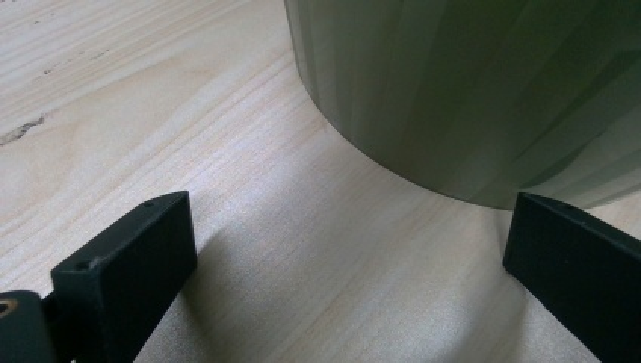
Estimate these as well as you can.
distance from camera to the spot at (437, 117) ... 8 cm.
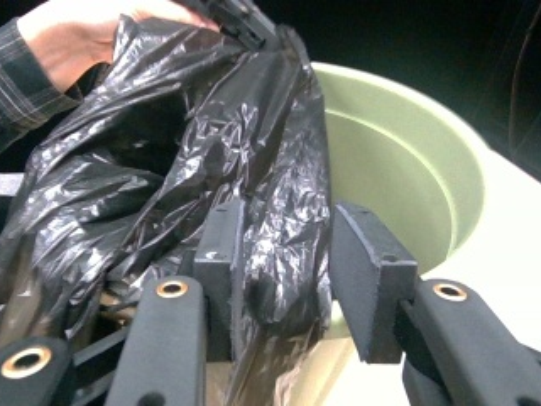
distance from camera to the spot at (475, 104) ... 142 cm.
